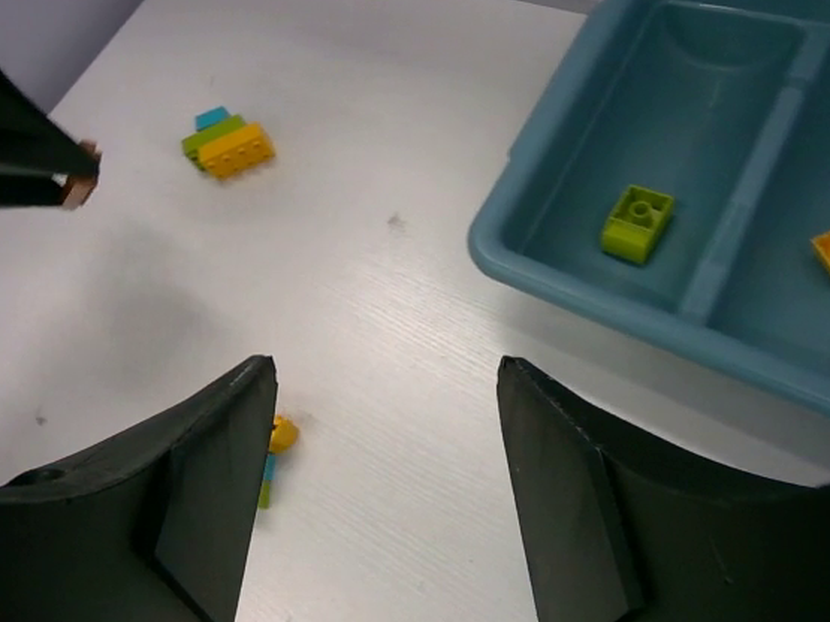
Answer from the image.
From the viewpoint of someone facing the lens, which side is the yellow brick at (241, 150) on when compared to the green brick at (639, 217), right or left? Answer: Right
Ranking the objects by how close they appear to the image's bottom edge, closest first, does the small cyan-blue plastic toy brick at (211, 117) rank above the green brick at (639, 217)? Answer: No
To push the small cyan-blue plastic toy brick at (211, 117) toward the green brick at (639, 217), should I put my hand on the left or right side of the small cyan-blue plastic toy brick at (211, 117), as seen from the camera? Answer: Left
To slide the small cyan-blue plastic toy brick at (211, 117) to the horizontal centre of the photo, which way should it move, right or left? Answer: Right
